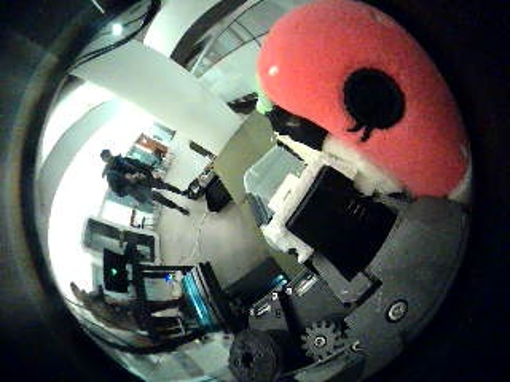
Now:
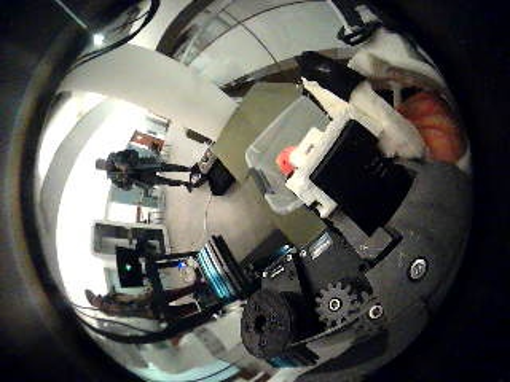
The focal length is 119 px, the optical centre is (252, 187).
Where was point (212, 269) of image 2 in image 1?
[197, 295]
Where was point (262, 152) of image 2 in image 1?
[261, 175]
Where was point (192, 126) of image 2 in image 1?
[195, 139]
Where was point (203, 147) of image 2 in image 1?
[204, 160]
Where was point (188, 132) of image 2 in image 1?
[191, 144]
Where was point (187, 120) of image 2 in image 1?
[188, 134]
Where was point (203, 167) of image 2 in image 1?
[202, 180]
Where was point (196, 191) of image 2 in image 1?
[193, 204]
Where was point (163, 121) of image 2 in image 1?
[170, 129]
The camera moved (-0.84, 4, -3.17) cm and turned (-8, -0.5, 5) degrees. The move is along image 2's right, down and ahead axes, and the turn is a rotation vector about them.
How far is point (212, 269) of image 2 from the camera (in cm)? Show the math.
Match in image 1: (197, 295)
Lens distortion: too large to triangulate
Estimated depth ≈ 37.2 cm
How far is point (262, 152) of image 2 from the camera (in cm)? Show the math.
Match in image 1: (261, 175)
Lens distortion: small
Corrected for the turn = (261, 175) rotated by (8, 0.5, -5) degrees = (260, 157)
Shift in y = 157 − 152 = 5 px, too small to triangulate
Estimated depth ≈ 51.3 cm
